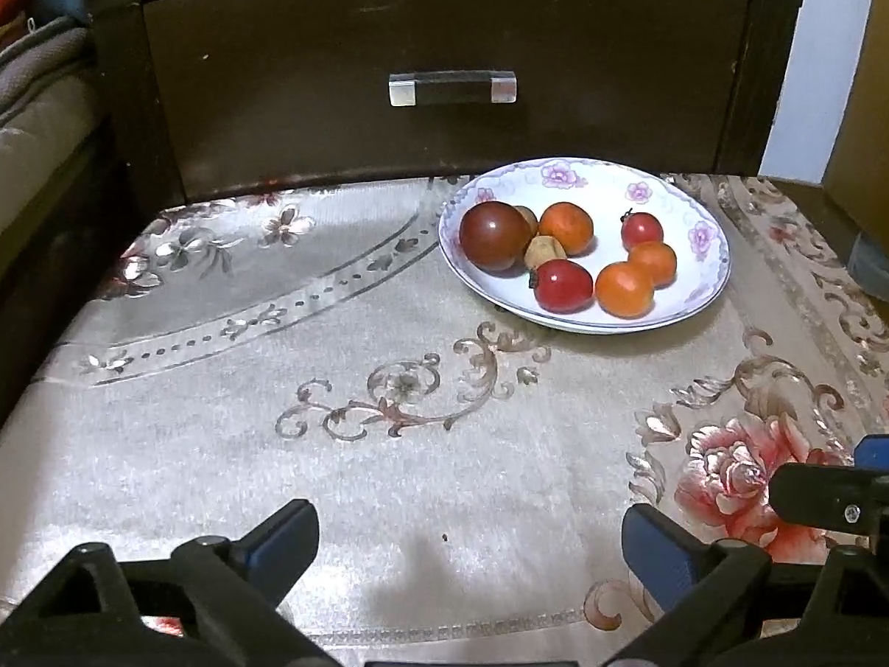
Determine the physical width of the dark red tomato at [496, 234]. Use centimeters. 4.0 cm
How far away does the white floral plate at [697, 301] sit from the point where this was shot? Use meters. 0.282 m
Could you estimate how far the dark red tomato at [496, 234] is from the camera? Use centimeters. 29.7 cm
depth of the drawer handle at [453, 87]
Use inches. 13.4 in
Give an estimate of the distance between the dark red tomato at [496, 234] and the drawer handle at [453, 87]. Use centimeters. 13.1 cm
